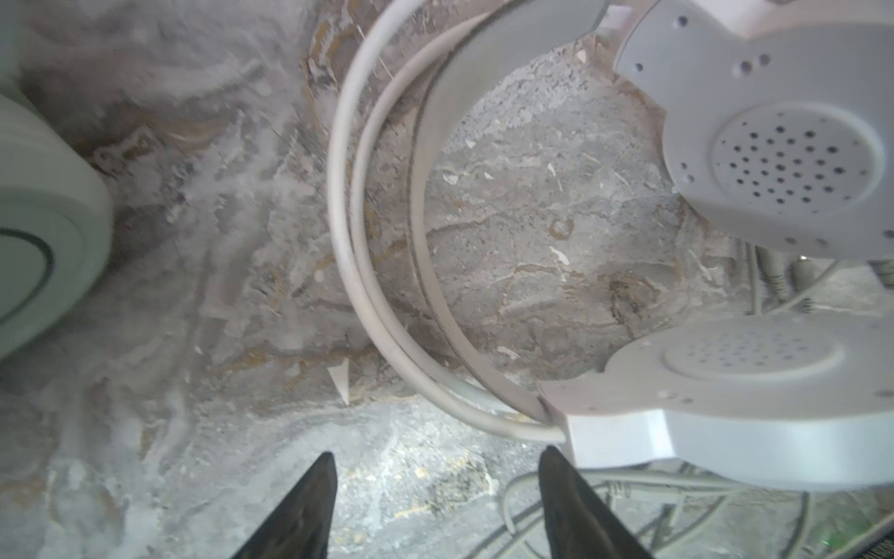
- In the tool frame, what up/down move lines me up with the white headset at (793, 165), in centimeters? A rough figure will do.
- 7cm up.
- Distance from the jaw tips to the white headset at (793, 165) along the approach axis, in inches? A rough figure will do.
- 3in.
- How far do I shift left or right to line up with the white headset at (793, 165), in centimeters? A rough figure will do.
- 14cm to the right.
